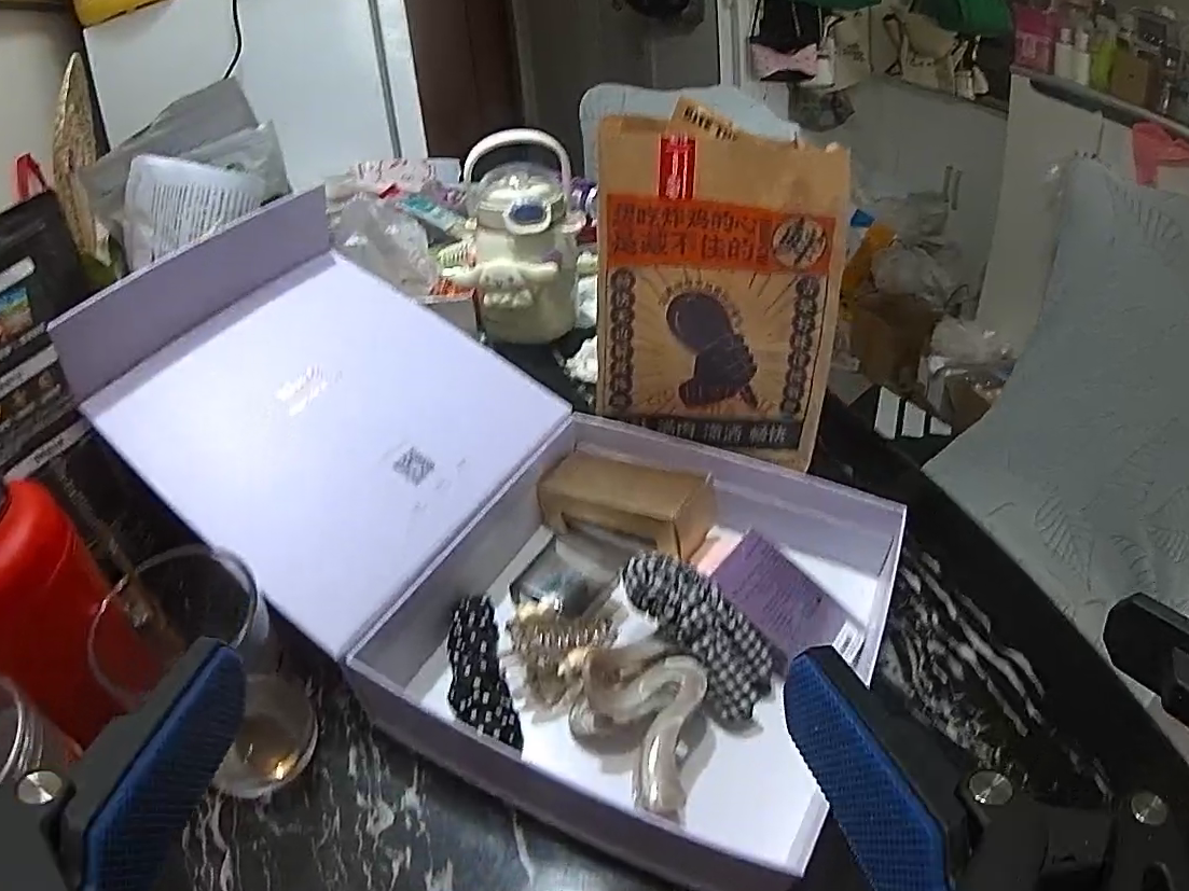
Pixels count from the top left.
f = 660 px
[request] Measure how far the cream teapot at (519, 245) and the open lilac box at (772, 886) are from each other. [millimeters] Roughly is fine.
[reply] 498
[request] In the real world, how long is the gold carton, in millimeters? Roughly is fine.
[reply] 108
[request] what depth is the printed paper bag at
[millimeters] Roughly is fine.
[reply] 381
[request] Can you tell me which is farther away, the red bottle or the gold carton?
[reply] gold carton
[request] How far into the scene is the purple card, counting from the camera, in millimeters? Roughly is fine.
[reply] 320
